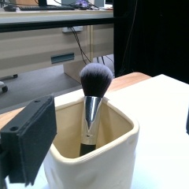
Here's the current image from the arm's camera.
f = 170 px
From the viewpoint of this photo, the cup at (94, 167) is 5in away.
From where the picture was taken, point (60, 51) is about 57in away.
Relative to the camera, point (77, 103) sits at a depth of 8in.
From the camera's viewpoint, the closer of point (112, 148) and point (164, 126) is point (112, 148).
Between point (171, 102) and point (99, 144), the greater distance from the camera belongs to point (171, 102).
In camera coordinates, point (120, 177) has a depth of 6in.
